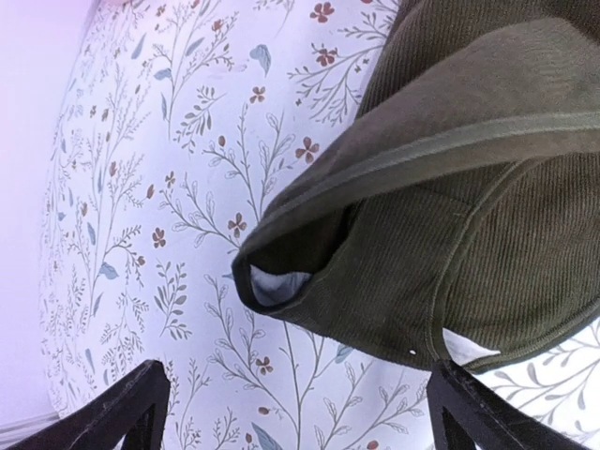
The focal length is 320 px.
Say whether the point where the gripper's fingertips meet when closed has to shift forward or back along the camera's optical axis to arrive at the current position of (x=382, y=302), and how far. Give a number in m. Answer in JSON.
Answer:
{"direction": "forward", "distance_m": 0.045}

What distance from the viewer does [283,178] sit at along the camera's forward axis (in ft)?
0.586

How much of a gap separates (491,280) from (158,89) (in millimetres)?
277

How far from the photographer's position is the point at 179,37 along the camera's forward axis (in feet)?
0.783

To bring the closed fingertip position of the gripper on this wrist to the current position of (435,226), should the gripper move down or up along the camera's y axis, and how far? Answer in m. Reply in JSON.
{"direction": "up", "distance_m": 0.049}

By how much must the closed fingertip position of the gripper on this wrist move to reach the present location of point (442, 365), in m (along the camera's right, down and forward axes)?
(0.045, -0.006, -0.007)

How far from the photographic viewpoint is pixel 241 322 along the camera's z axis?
7.42 inches

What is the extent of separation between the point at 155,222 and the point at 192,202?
4.6 cm

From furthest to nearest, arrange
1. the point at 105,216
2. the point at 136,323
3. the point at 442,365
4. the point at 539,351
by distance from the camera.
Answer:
the point at 105,216 > the point at 136,323 > the point at 539,351 > the point at 442,365

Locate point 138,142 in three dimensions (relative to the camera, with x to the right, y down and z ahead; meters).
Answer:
(-0.141, -0.069, 0.253)

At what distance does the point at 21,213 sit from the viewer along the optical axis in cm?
35.8

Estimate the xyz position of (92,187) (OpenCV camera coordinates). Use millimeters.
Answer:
(-220, -36, 294)

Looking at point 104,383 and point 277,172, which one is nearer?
point 277,172

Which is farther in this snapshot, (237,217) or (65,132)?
(65,132)

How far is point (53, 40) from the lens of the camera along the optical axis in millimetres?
335

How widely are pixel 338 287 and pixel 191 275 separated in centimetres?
11.2

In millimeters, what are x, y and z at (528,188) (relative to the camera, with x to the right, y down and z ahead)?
(96, -13, 109)

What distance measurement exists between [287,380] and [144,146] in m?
0.213

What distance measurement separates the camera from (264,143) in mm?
186

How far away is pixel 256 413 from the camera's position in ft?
0.592

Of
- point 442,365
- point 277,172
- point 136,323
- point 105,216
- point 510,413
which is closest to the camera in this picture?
point 510,413

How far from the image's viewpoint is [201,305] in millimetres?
205

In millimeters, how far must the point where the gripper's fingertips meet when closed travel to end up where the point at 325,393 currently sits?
80

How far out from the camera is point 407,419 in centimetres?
13.7

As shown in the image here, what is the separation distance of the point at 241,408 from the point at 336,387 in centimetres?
7.4

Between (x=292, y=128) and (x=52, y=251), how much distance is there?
1.287ft

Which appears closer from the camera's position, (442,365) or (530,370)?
(442,365)
